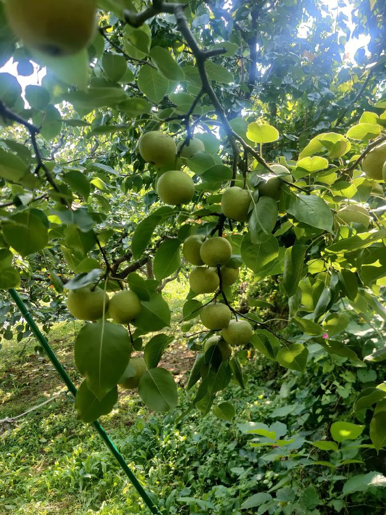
[INFO] the green leaf seen at [102, 355] actual length (centimetres): 11.0
[INFO] point-to-point distance the unripe pear seen at [87, 303]–the green leaf seen at [102, 355] (centimetres): 11.0
[INFO] the unripe pear seen at [87, 303] width (centimetres): 6.5
[INFO] the green leaf seen at [102, 355] real width (centimetres): 7.6
[INFO] depth of the green leaf seen at [102, 355] (centimetres): 60.5
